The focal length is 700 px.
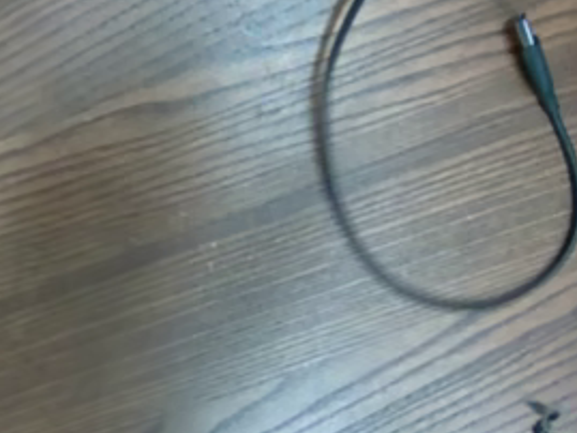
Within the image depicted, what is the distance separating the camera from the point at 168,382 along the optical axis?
0.360 meters

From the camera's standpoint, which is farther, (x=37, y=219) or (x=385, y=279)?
(x=385, y=279)

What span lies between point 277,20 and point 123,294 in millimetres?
156

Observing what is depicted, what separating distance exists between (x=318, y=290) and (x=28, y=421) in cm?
16.7

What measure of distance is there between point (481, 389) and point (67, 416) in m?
0.219

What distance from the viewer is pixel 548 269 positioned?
0.377 m

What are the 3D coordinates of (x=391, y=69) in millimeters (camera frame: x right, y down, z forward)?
(48, -71, 348)

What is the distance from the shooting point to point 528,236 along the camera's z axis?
0.372 metres

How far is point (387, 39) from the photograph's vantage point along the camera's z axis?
345 millimetres

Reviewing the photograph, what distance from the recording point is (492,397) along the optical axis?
1.265ft

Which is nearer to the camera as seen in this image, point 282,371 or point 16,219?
point 16,219

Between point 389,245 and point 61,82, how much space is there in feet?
0.598

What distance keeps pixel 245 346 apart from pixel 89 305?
0.274ft

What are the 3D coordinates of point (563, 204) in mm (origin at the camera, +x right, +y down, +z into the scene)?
(136, -6, 372)

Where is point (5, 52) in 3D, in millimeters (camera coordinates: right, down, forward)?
(-136, -79, 321)

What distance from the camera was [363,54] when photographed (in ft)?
1.132

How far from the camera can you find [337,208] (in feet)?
1.169

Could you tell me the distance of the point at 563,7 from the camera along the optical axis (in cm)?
35.4

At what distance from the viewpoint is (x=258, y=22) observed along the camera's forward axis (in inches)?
13.20

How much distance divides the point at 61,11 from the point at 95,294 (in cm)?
14.0

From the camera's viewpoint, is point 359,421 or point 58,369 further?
point 359,421
